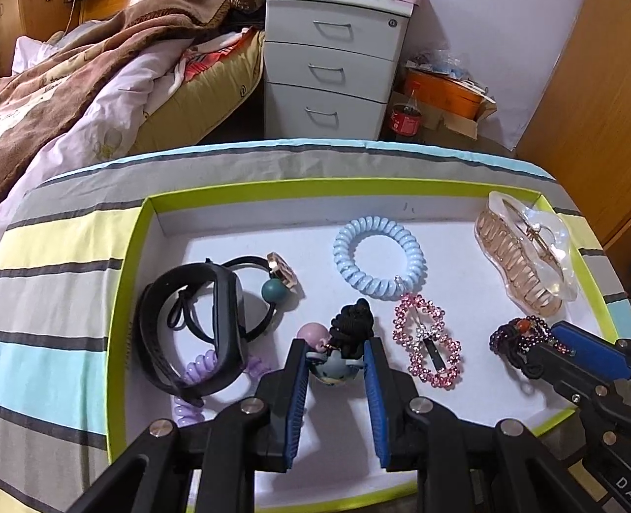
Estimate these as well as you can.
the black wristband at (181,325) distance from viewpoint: 5.5 inches
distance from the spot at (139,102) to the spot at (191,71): 8.7 inches
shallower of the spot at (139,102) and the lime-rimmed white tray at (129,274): The lime-rimmed white tray at (129,274)
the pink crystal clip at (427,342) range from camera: 5.5 inches
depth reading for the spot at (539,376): 4.6 inches
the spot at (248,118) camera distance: 39.5 inches
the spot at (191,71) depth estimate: 23.7 inches
